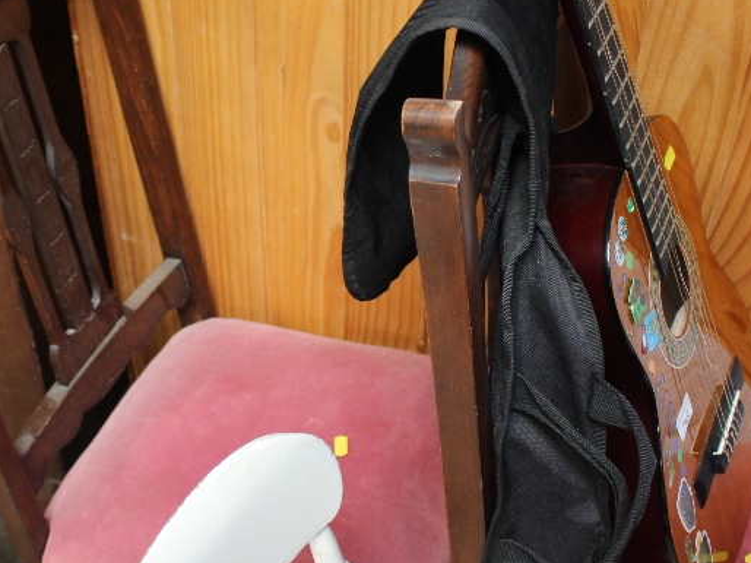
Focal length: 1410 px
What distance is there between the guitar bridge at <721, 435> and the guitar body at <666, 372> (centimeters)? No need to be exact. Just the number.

15

